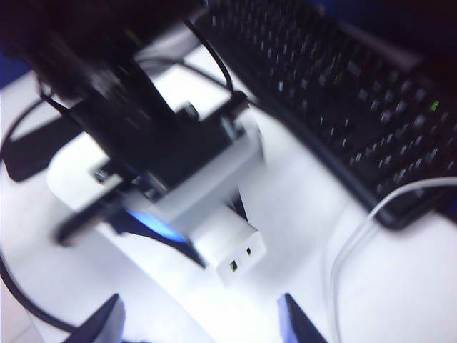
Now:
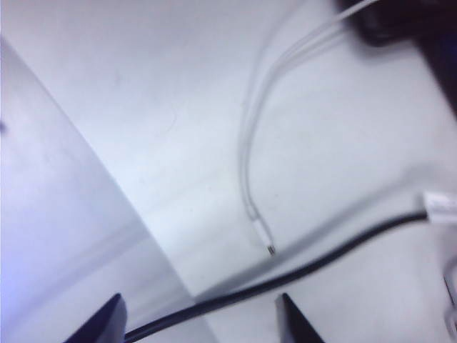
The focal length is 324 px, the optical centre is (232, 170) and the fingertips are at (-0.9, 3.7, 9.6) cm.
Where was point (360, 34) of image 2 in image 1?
[385, 226]
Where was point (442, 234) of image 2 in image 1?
out of view
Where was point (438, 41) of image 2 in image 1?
[451, 204]
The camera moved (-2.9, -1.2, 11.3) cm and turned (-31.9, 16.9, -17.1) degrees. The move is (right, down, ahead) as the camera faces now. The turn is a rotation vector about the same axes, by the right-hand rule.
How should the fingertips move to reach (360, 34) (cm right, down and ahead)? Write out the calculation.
Same point in image 1: (385, 226)
Lens distortion: small
Corrected for the turn = (385, 226) rotated by (31.9, -16.9, 17.1) degrees = (287, 71)
Disparity in x = 287 - 360 = -73 px
Pixels from centre = 287 - 232 = 55 px
Depth = (focal length * move right - pixels from centre * move ahead) / disparity = (324 * (-2.9) - 55 * 11.3) / (-73) = (-939.6 - 621.5) / (-73) = -1561.1 / (-73) = 21.4 cm
Right of the camera = (x - centre x) * depth / focal length = (360 - 232) * 21.4 / 324 = 8.5 cm
Down from the camera = (y - centre y) * depth / focal length = (34 - 170) * 21.4 / 324 = -9.0 cm
From the fingertips = (right, down, depth) - fingertips = (8.5, -9.0, 21.4) - (-0.9, 3.7, 9.6) = (9.4, -12.7, 11.8) cm
Is that point where the fingertips would close? no
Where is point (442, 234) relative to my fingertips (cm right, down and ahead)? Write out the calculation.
Same point in image 1: out of view, so can't triangulate
Depth ≈ 24.8 cm
Right of the camera = (x - centre x) * depth / focal length = (442 - 232) * 24.8 / 324 = 16.1 cm
Down from the camera = (y - centre y) * depth / focal length = (234 - 170) * 24.8 / 324 = 4.9 cm
From the fingertips = (right, down, depth) - fingertips = (16.1, 4.9, 24.8) - (-0.9, 3.7, 9.6) = (17.0, 1.2, 15.2) cm
Is that point where the fingertips would close? no
